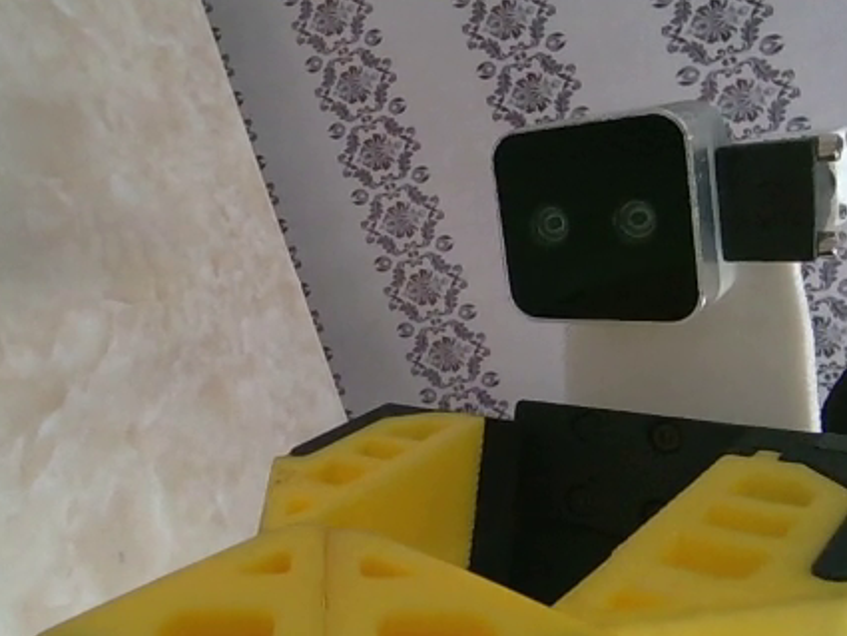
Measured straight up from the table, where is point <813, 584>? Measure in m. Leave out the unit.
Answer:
0.256
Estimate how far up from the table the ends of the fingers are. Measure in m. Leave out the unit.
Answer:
0.206
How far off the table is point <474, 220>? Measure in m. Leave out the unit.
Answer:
0.129
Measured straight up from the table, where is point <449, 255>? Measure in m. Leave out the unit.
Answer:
0.100
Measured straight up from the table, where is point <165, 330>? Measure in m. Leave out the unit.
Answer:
0.000
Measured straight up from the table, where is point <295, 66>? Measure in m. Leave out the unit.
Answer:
0.027
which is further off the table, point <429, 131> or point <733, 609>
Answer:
point <733, 609>
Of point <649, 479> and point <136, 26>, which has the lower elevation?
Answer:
point <136, 26>
